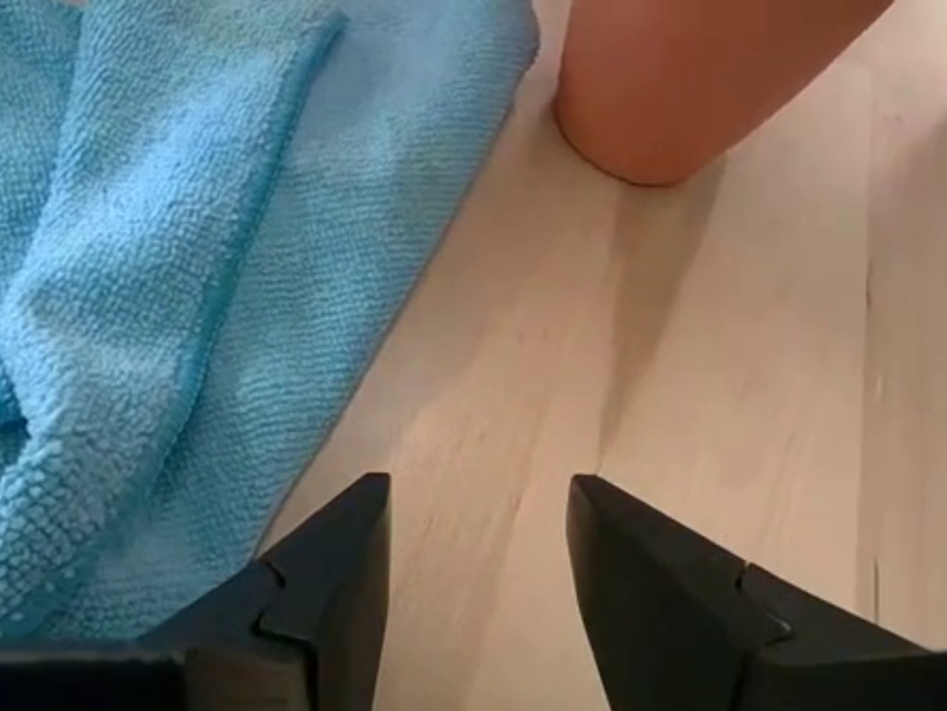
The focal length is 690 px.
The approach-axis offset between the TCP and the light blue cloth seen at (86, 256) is 4 cm.
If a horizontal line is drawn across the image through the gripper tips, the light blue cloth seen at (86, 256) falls above it.
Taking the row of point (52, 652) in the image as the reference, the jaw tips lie above it.
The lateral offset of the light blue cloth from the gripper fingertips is 8 cm to the left.
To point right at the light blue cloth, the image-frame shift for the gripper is up.
